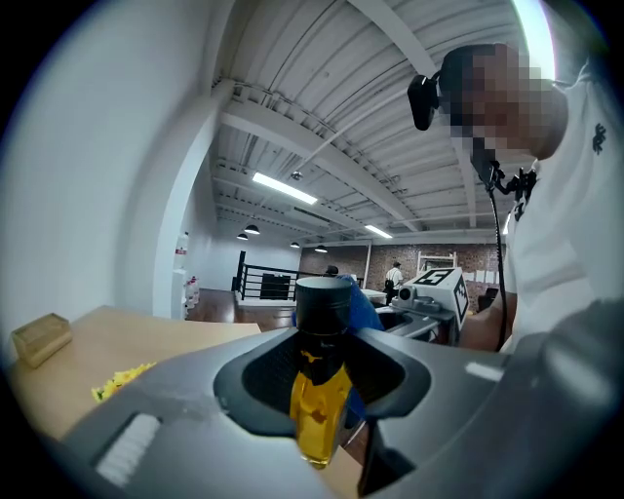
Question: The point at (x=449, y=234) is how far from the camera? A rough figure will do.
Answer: roughly 330 centimeters

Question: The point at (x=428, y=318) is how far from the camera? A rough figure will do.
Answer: roughly 13 centimeters

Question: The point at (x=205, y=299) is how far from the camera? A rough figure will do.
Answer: roughly 297 centimeters

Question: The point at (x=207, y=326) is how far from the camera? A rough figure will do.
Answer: roughly 68 centimeters

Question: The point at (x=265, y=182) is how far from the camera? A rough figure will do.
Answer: roughly 217 centimeters

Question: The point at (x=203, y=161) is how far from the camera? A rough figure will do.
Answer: roughly 181 centimeters

